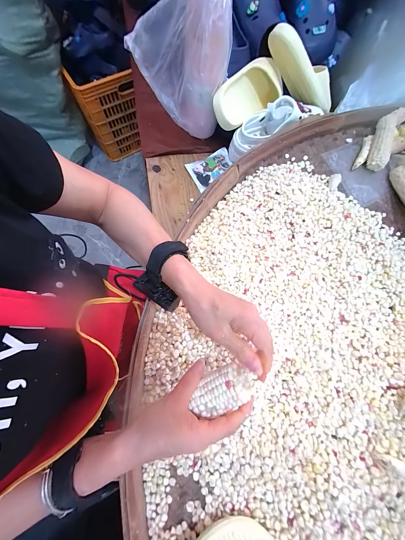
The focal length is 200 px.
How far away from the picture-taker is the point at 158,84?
1.388 feet

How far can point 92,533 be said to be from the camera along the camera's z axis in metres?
0.400

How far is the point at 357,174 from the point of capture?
47.5 cm

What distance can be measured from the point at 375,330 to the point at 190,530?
433 mm

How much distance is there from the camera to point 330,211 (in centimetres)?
43.4

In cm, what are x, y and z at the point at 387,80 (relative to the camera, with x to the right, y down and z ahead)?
(41.6, -42.5, 45.1)

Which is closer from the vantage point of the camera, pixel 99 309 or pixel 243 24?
pixel 99 309

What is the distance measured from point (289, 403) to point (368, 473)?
0.428 feet

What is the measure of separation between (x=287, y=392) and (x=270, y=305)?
0.142 metres

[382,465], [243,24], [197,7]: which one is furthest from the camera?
[243,24]

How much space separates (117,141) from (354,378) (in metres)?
1.413

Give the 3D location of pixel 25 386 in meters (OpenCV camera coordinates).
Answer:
(-0.138, 0.090, 0.156)

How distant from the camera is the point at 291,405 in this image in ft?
1.049

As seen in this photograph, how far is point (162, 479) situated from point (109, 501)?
290 mm

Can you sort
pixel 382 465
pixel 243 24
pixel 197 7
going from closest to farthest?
pixel 382 465
pixel 197 7
pixel 243 24

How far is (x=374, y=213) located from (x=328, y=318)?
0.283m

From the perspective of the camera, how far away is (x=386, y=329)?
37.3 cm

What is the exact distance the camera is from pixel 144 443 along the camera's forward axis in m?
0.193

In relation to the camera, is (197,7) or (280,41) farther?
(280,41)

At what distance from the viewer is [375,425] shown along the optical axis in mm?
316

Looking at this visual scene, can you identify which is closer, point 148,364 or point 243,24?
point 148,364

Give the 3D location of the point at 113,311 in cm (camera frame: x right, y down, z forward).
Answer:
(-11.3, 5.3, 25.6)

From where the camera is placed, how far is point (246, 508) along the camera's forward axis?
0.283 meters
